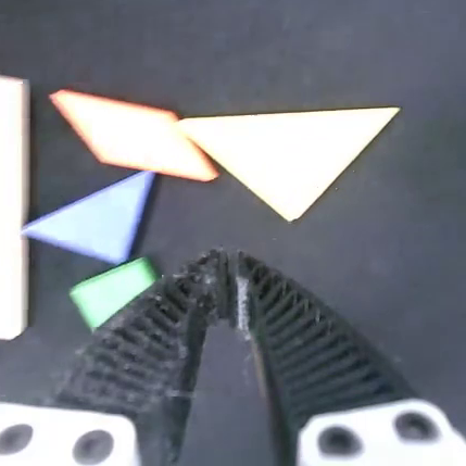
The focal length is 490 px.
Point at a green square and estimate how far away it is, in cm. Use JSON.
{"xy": [112, 290], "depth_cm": 23.7}
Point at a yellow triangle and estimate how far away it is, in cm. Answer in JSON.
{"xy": [288, 151], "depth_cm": 23.3}
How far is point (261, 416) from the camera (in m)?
0.272
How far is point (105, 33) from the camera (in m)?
0.213
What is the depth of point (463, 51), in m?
0.230
